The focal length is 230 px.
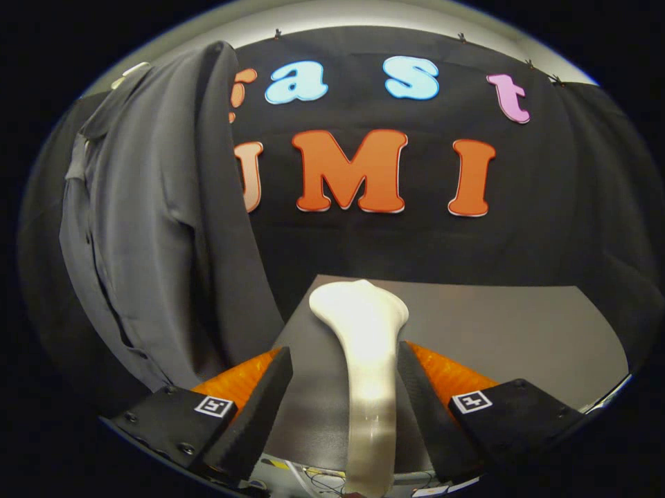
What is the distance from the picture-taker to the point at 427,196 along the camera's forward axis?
0.71m

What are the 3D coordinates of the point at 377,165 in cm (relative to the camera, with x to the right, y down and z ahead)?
(14.3, -31.7, 69.1)

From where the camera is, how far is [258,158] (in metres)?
0.74

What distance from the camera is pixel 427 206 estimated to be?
2.391 ft

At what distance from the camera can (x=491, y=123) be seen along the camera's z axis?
0.54m

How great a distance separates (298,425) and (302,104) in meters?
0.89

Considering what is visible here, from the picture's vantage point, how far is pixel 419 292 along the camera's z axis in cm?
31.4

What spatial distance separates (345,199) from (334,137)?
0.25 metres

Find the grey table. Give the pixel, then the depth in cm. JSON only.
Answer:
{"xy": [519, 332], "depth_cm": 19.5}

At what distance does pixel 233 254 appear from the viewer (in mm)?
167

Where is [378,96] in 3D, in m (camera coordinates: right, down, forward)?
(0.141, -0.588, 0.579)

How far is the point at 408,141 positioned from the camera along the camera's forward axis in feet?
2.08

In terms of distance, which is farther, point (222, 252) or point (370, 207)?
point (370, 207)

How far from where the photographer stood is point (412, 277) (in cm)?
86.9

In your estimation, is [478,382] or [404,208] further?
[404,208]

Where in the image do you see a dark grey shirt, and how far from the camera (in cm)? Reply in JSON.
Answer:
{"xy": [152, 228], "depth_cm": 11.0}

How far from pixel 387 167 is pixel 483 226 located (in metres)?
0.44

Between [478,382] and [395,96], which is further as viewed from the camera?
[395,96]

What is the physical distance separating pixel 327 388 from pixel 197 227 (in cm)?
18.3

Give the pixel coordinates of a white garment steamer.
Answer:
(367, 359)
